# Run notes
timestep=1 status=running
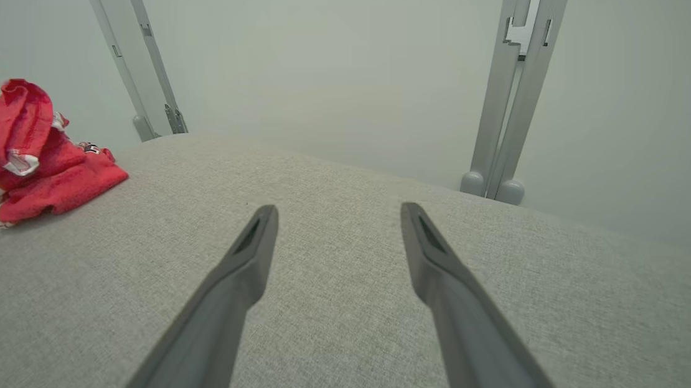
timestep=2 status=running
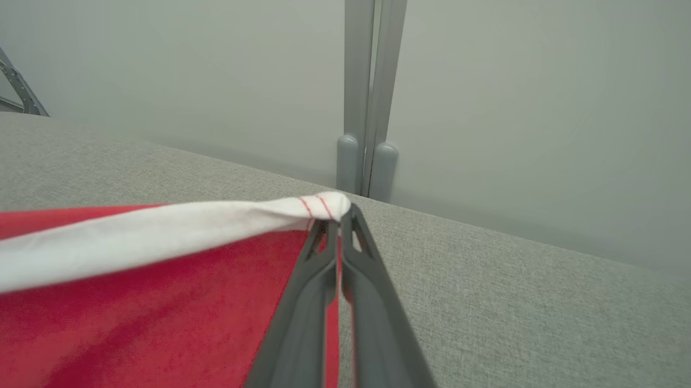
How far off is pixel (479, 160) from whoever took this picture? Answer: about 478 millimeters
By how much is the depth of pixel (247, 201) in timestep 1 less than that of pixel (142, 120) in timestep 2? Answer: 354 millimeters
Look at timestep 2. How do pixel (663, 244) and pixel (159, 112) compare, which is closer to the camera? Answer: pixel (663, 244)
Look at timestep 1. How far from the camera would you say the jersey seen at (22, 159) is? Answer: about 283 millimeters
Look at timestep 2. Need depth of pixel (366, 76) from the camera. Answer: about 445 millimeters
